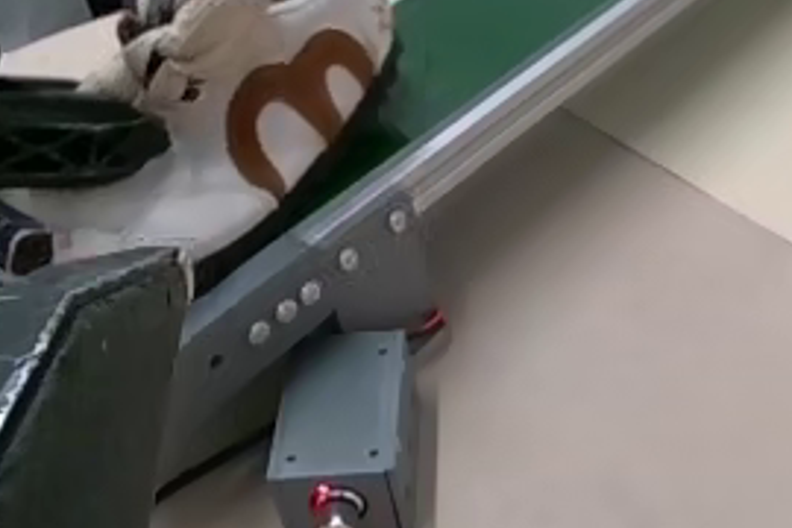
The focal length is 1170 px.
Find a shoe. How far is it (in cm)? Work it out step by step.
Position in the image: (253, 51)
Edge pixels: (120, 28), (300, 179)
Span in the image = sqrt((300 - 120)^2 + (179 - 28)^2) = 235 px
Real span: about 7.2 cm
Depth = focal length * real span / span in the image = 1170 * 7.2 / 235 = 35.8 cm
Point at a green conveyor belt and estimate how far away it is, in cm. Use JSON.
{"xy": [476, 22], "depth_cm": 44.9}
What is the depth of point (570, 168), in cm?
47.4
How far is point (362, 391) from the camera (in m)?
0.342
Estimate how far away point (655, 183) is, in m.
0.459
